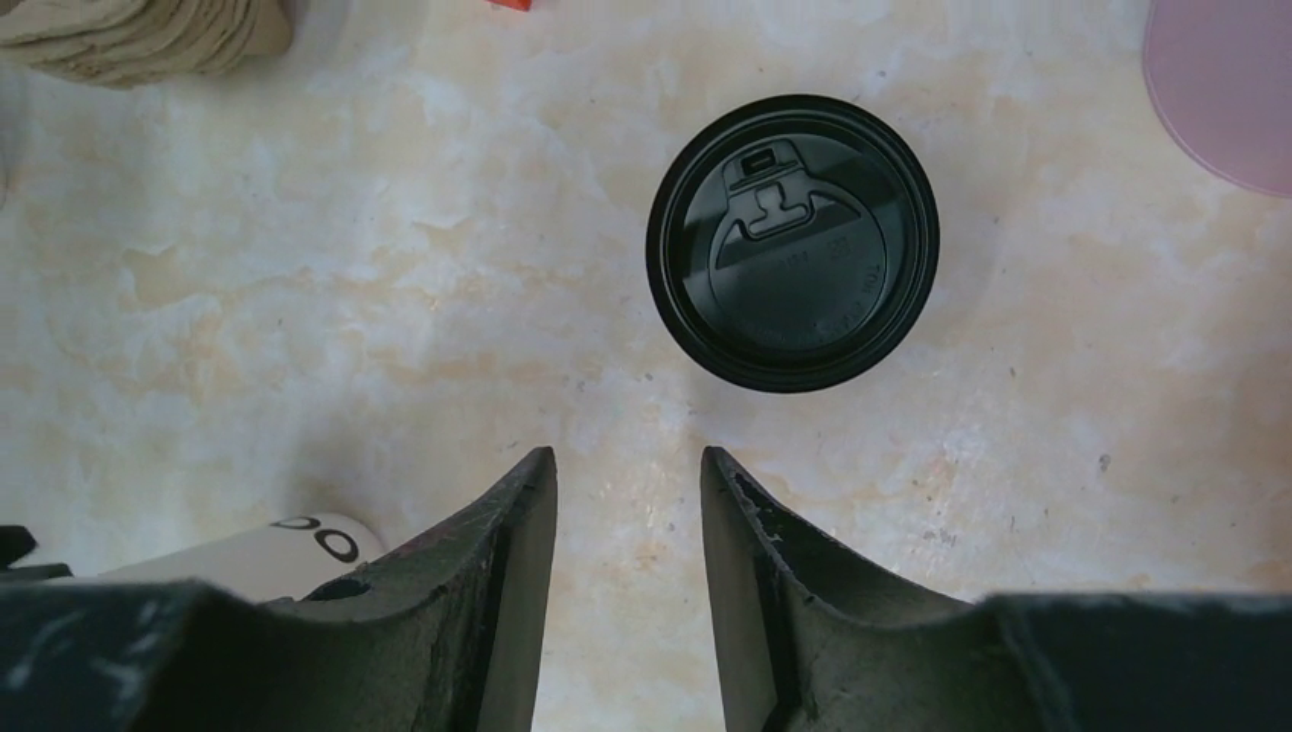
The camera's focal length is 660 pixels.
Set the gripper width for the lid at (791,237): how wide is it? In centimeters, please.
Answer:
9.2
